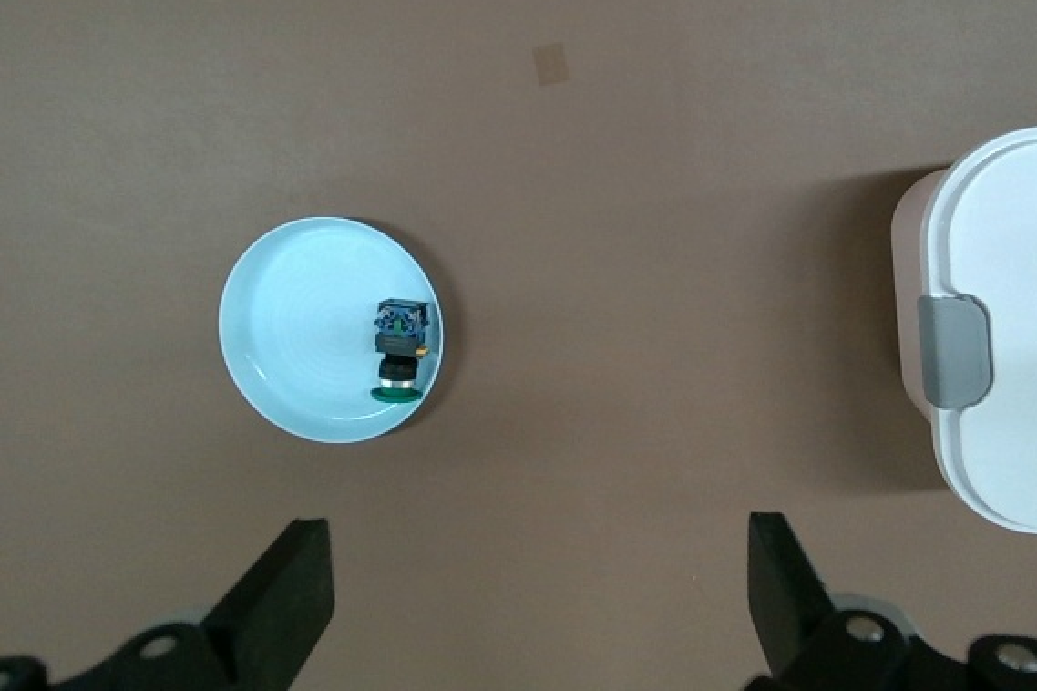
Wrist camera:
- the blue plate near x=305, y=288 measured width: 18.3 cm.
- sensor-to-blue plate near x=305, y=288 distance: 57.8 cm.
